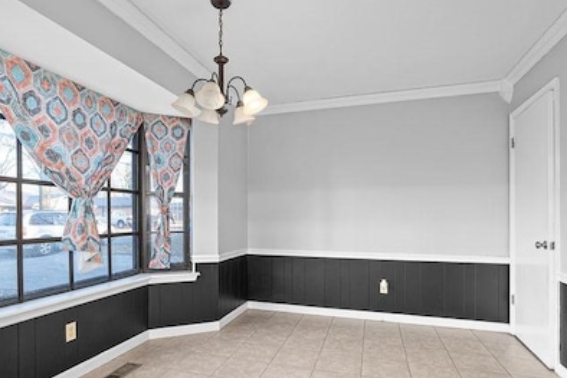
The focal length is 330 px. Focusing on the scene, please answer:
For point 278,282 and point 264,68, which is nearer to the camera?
point 264,68

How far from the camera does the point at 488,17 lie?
8.35 feet

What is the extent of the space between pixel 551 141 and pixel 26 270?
4076 millimetres

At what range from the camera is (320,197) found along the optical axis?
13.6ft

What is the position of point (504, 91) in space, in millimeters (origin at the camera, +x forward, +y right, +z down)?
(3540, 2240, -980)

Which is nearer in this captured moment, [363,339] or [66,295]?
[66,295]

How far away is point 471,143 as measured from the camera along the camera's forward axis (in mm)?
3695

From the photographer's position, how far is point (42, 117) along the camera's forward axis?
2.26 meters

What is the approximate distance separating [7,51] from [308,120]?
9.70 ft

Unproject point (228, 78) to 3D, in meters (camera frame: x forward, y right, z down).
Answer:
(3.48, -0.59, -1.13)

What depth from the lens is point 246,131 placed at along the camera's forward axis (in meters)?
4.39

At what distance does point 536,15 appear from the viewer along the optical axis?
253cm

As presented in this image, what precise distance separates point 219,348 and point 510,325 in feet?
9.74

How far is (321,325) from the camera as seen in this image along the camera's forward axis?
362 centimetres

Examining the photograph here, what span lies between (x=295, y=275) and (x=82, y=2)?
334 cm

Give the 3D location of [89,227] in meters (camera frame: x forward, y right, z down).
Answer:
(2.58, -1.56, 0.32)

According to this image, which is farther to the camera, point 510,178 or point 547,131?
point 510,178

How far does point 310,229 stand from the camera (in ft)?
13.6

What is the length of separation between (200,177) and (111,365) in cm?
188

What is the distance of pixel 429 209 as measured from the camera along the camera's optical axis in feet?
12.4

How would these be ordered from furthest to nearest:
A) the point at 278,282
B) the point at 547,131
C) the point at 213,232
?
the point at 278,282 > the point at 213,232 > the point at 547,131

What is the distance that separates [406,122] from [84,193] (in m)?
3.35

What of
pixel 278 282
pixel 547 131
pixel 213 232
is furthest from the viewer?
pixel 278 282
